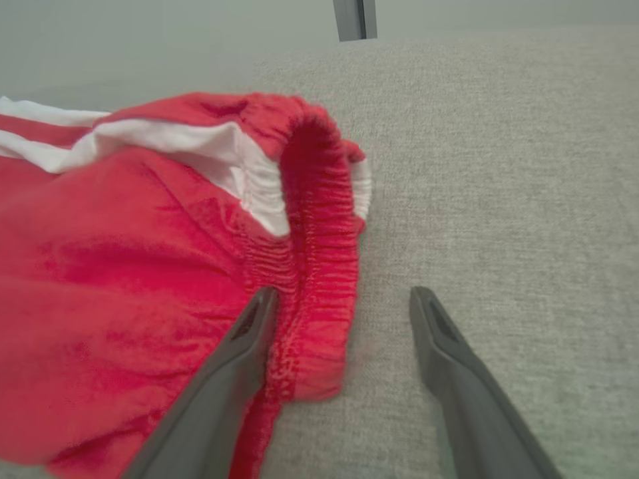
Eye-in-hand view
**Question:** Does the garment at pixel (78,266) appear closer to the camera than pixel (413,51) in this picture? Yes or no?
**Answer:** Yes.

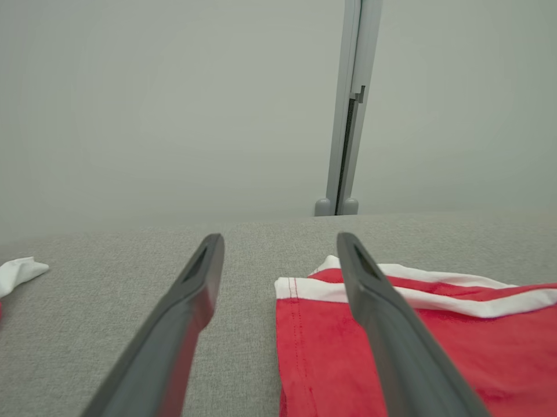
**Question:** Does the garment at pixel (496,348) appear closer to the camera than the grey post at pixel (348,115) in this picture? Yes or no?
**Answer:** Yes.

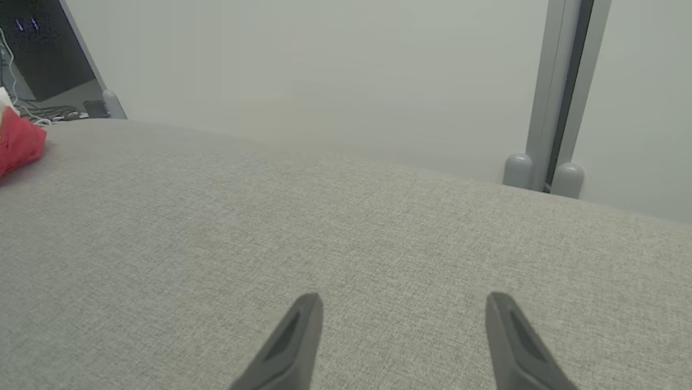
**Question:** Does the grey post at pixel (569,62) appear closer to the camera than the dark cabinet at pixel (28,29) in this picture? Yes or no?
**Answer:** Yes.

